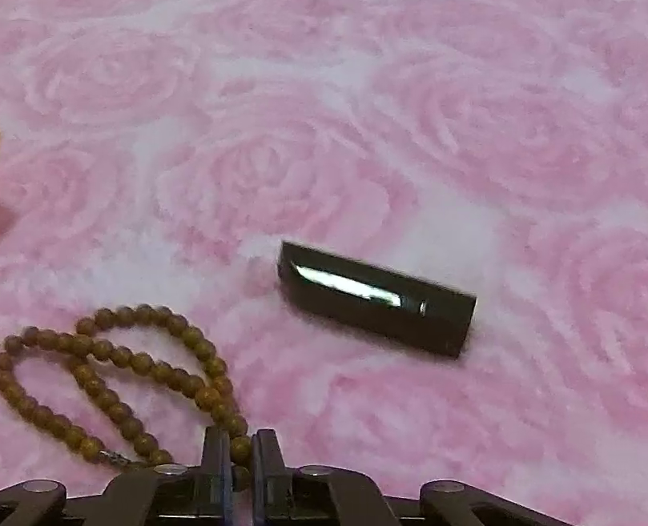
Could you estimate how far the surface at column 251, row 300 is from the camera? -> 22.0 cm
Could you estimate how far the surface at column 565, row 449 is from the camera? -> 17.6 cm
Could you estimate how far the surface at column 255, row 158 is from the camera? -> 27.8 cm
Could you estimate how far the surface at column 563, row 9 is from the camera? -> 40.5 cm
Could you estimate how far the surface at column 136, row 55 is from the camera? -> 35.5 cm
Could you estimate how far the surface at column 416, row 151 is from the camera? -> 28.3 cm
